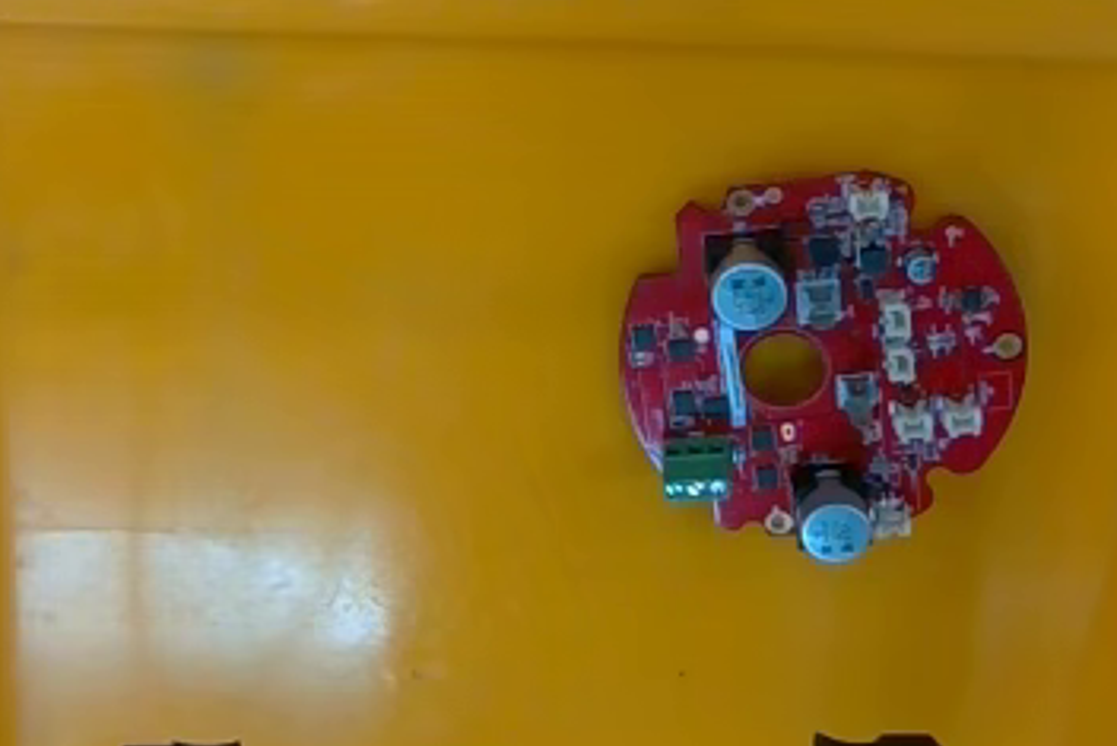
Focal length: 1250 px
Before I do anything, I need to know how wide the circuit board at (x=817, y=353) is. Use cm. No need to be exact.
9
